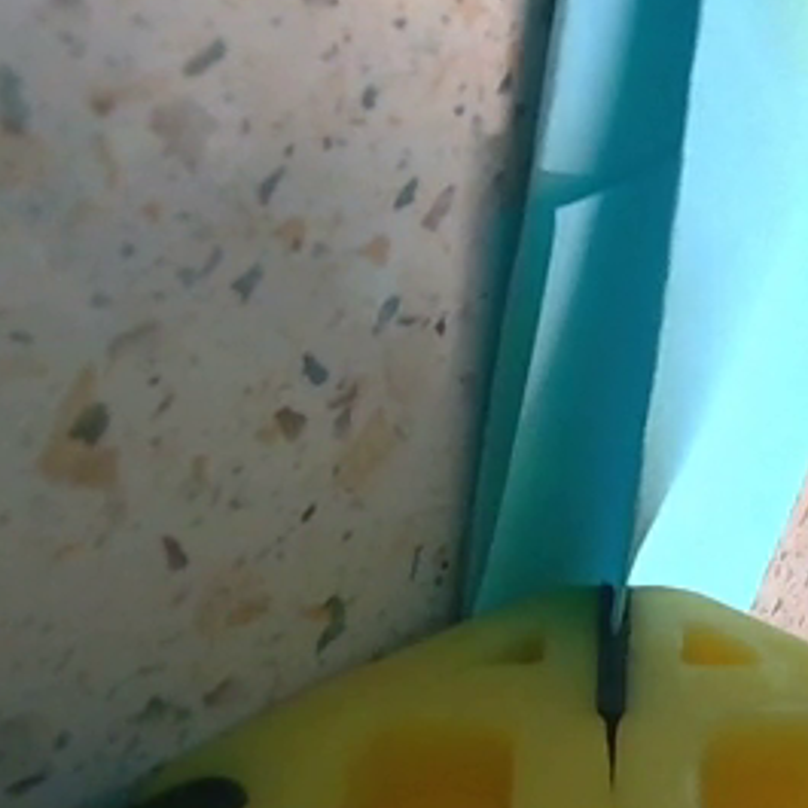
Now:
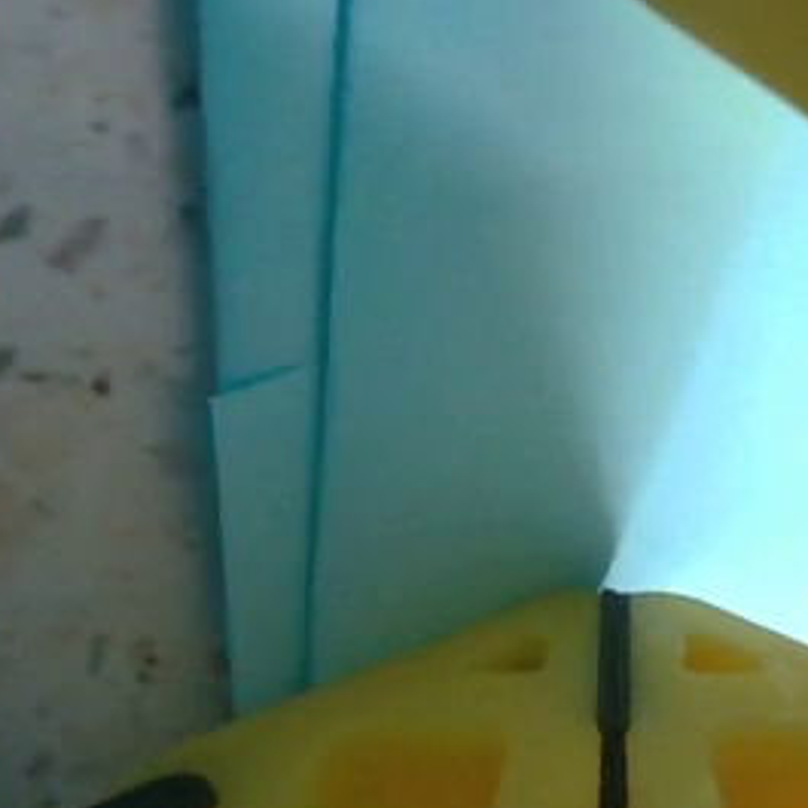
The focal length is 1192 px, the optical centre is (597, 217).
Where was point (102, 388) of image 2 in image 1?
[440, 328]
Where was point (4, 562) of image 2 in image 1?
[375, 481]
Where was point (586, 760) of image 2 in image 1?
on the gripper
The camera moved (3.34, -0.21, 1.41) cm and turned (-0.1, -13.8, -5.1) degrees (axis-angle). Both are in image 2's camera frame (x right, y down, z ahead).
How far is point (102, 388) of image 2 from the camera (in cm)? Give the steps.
In image 1: (440, 328)
Lens distortion: small
Corrected for the turn = (440, 328) rotated by (0.1, 13.8, 5.1) degrees = (719, 324)
Parallax in x = 719 − 102 = 617 px
Pixels from centre = 719 − 597 = 122 px
Depth = (focal length × move right − pixels from centre × move ahead) ÷ parallax = (1192 × 3.34 − 122 × 1.41) ÷ 617 = (3981.28 − 172.02) ÷ 617 = 3809.26 ÷ 617 = 6.2 cm
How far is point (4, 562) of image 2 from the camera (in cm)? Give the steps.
In image 1: (375, 481)
Lens distortion: small
Corrected for the turn = (375, 481) rotated by (0.1, 13.8, 5.1) degrees = (642, 466)
Parallax in x = 642 − 4 = 638 px
Pixels from centre = 642 − 597 = 45 px
Depth = (focal length × move right − pixels from centre × move ahead) ÷ parallax = (1192 × 3.34 − 45 × 1.41) ÷ 638 = (3981.28 − 63.45) ÷ 638 = 3917.83 ÷ 638 = 6.1 cm
